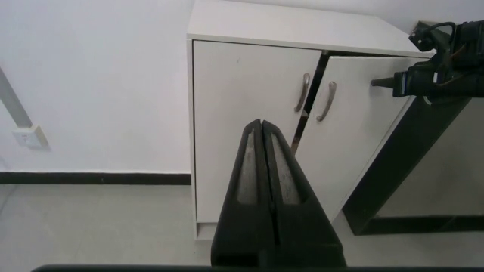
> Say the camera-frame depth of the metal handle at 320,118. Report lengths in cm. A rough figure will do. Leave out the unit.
59
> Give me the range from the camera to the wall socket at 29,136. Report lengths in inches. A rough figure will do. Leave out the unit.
35
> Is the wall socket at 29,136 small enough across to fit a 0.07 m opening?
Nope
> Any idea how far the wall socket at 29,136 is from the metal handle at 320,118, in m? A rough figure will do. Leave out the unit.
1.00
